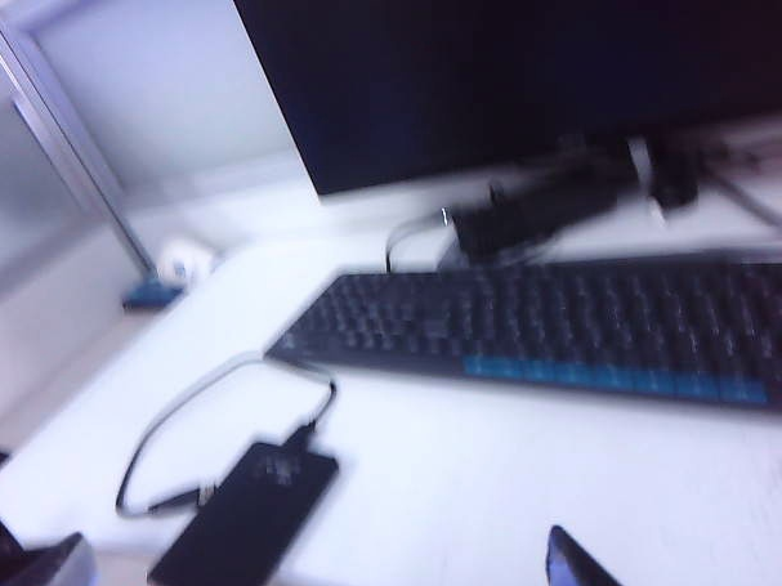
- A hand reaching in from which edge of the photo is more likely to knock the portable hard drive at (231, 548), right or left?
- left
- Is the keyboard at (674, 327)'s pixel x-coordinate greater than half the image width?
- yes
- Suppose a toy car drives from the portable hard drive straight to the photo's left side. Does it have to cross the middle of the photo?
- no
